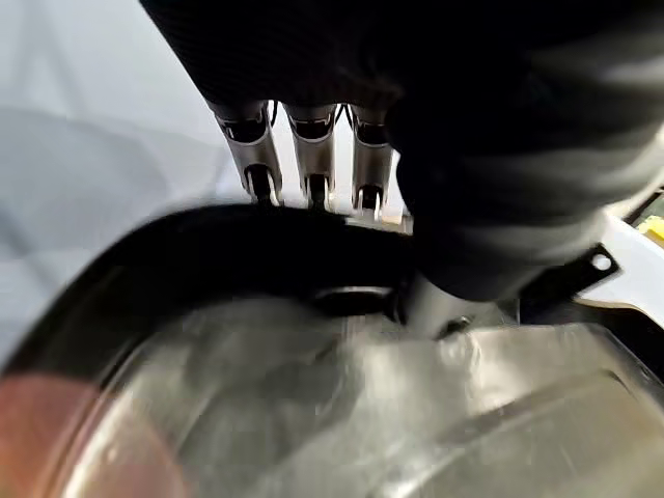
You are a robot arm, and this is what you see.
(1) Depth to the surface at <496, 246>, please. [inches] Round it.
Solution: The depth is 3 in.
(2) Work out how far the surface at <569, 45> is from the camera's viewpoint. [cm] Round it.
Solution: 4 cm.
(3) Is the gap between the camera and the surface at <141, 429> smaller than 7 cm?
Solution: no
